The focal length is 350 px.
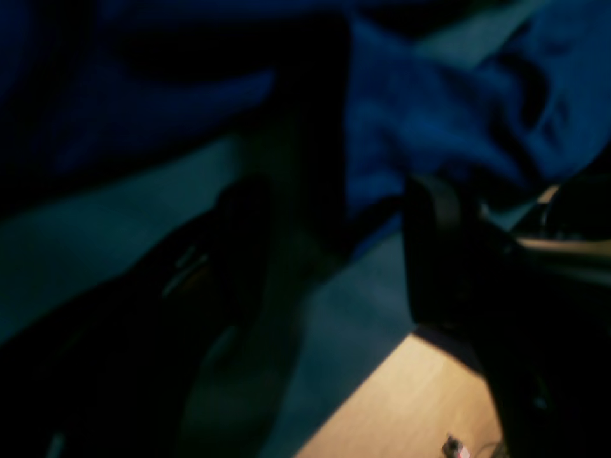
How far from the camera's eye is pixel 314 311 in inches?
4.99

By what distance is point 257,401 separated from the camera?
0.12m

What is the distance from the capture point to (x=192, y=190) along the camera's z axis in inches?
4.13

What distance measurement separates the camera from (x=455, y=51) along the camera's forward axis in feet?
0.48

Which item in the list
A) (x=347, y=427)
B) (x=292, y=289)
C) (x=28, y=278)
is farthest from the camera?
(x=347, y=427)

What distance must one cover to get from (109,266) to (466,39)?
6.42 inches

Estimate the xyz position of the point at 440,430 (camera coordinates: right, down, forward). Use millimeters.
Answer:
(460, 686, 1117)

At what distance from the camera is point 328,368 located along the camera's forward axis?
131 millimetres

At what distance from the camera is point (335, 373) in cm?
13.2

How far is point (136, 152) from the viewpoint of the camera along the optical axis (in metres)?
0.10

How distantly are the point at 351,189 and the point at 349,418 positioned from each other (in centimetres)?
99.0

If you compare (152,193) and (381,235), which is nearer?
(152,193)

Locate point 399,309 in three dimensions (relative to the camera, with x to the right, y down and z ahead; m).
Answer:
(0.041, 0.035, 0.145)

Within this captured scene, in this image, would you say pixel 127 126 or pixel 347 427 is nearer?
pixel 127 126

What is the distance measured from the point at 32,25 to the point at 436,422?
4.370ft

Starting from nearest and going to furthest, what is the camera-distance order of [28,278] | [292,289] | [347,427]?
[28,278] → [292,289] → [347,427]

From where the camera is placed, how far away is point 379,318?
14.0cm

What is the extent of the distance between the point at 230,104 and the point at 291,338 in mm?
79

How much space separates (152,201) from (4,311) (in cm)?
4.1

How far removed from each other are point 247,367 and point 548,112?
199 mm

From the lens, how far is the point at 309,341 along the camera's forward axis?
0.13m

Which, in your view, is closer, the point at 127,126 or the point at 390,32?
the point at 127,126

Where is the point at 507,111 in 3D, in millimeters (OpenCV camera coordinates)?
(99, -58, 159)
